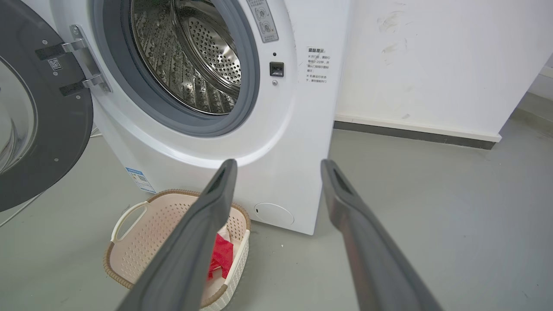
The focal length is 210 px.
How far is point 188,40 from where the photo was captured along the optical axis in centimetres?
76.0

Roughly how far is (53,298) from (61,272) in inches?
2.73

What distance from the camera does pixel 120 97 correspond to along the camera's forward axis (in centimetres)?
48.5

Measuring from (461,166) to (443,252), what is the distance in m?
0.424

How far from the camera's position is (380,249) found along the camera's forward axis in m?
0.067

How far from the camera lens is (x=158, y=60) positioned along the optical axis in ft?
1.860

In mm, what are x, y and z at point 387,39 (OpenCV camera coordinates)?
(405, -411, 745)

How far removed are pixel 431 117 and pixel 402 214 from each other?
464 mm

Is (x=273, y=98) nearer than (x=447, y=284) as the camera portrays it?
Yes

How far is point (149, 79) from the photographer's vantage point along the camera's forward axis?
51.2cm

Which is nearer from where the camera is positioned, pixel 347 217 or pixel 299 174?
pixel 347 217

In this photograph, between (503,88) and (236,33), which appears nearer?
(236,33)

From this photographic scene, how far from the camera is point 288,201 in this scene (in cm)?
52.0

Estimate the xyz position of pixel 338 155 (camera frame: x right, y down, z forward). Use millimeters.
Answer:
(268, 11, 889)

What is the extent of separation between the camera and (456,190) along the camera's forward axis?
2.367 ft

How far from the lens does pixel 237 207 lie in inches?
20.84

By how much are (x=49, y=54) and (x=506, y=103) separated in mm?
1344

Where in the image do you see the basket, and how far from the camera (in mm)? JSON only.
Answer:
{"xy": [138, 233], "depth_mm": 533}
